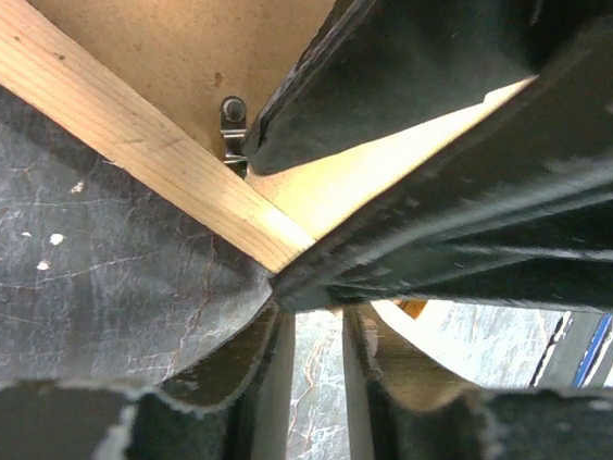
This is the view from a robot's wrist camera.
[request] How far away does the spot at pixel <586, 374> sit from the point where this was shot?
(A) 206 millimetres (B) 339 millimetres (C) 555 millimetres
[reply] (B) 339 millimetres
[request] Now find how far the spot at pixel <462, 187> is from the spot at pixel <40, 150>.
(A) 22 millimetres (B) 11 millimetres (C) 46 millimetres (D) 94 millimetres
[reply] (D) 94 millimetres
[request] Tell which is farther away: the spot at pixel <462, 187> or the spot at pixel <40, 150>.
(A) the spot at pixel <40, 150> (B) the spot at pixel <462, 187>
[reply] (A) the spot at pixel <40, 150>
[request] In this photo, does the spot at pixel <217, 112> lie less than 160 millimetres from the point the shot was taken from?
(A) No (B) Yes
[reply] (B) Yes
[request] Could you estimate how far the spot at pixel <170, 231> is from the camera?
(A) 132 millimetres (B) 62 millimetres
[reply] (A) 132 millimetres
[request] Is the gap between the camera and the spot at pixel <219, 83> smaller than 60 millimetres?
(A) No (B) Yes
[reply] (A) No
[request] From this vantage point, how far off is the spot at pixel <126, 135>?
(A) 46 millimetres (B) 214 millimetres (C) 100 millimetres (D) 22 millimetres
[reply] (C) 100 millimetres
